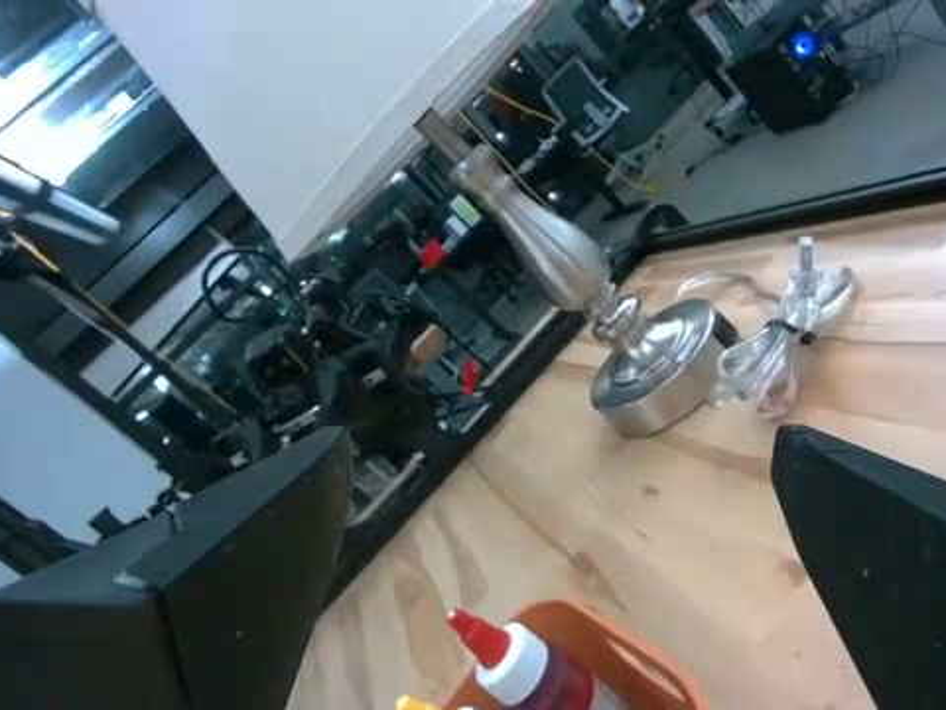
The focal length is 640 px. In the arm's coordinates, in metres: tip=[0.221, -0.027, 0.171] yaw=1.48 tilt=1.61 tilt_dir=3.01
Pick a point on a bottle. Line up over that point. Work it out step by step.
Bottle: at (531, 677)
Where the gripper would land: below the image
Error right in the image ≈ -0.103 m
Error up in the image ≈ 0.095 m
Image right, in the arm's axes = (cos(yaw), sin(yaw)) = (cos(1.48), sin(1.48)) = (0.091, 0.996)
Image up, in the arm's axes = (-sin(yaw), cos(yaw)) = (-0.996, 0.091)
Move = error right × image right + error up × image up = -0.103 × (0.091, 0.996) + 0.095 × (-0.996, 0.091) = (-0.104, -0.094) m
New position = tip + move = (0.221, -0.027) + (-0.104, -0.094) = (0.117, -0.121) m
Length of the move = √((-0.104)² + (-0.094)²) = 0.140 m
Lined up already (within 0.02 m)? 0.140 ≥ 0.02, so no
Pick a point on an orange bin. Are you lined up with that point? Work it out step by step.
Orange bin: at (596, 649)
Where the gripper would land: below the image
Error right in the image ≈ -0.093 m
Error up in the image ≈ 0.125 m
Image right, in the arm's axes = (cos(yaw), sin(yaw)) = (cos(1.48), sin(1.48)) = (0.091, 0.996)
Image up, in the arm's axes = (-sin(yaw), cos(yaw)) = (-0.996, 0.091)
Move = error right × image right + error up × image up = -0.093 × (0.091, 0.996) + 0.125 × (-0.996, 0.091) = (-0.133, -0.081) m
New position = tip + move = (0.221, -0.027) + (-0.133, -0.081) = (0.088, -0.108) m
Length of the move = √((-0.133)² + (-0.081)²) = 0.156 m
Lined up (within 0.02 m)? 0.156 ≥ 0.02, so no
